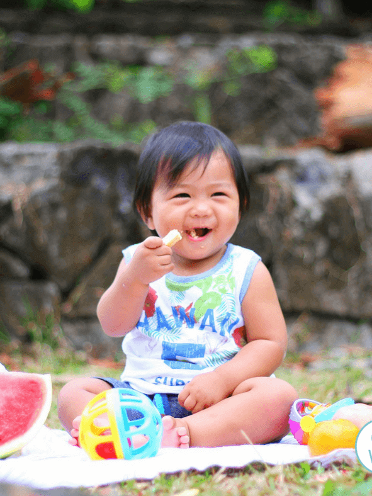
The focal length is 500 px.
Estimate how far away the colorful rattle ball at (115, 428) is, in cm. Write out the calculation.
Edges: (79, 423), (162, 423)
Physical size ≈ 23.4 cm
Apparent size = 162 - 79 = 83 px
Distance = focal length * physical size / apparent size = 500 * 23.4 / 83 = 141.0 cm
